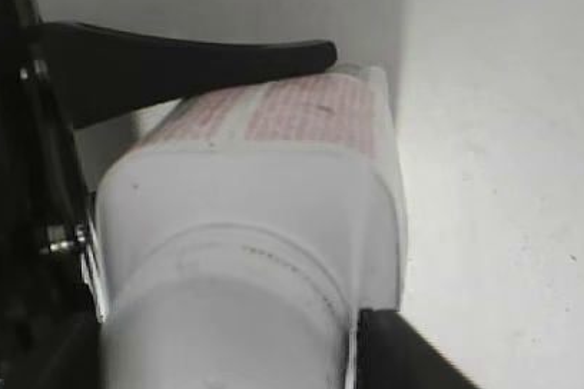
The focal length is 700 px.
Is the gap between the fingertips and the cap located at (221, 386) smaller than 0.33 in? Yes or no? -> no
